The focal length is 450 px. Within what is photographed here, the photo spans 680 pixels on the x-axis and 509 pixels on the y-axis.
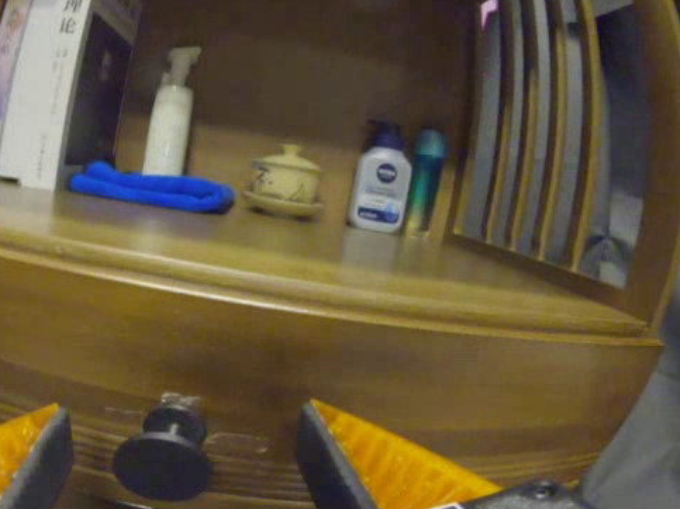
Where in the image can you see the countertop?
[269,262]

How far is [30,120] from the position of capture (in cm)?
31.2

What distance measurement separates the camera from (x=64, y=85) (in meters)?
0.31

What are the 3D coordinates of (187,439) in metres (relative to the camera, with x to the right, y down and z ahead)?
(-0.049, 0.077, 0.143)

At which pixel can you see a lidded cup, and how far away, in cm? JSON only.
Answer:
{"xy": [283, 177], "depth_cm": 45.7}

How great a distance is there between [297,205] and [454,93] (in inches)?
11.57

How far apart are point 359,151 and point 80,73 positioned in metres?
0.34

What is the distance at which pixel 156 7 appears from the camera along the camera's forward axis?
461mm

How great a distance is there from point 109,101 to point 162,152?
8.9 cm

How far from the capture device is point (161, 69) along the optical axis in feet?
1.56

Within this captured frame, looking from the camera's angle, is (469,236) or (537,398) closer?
(537,398)

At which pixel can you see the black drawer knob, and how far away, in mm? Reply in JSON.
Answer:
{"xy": [161, 454], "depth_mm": 133}

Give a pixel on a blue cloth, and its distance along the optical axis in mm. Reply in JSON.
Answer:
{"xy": [149, 190], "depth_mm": 351}

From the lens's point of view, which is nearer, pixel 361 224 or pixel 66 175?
pixel 66 175

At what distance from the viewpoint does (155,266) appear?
0.16 m

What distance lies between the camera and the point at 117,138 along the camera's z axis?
1.543 feet

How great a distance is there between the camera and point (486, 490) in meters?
0.10

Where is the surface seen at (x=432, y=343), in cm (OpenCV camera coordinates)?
(4.0, 4.1, 18.2)

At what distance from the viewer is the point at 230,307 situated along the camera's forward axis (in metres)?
0.16

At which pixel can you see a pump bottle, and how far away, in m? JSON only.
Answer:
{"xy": [171, 116], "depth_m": 0.442}

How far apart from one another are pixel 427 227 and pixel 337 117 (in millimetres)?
188

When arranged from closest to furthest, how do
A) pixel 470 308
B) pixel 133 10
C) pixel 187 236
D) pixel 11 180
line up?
pixel 470 308
pixel 187 236
pixel 11 180
pixel 133 10
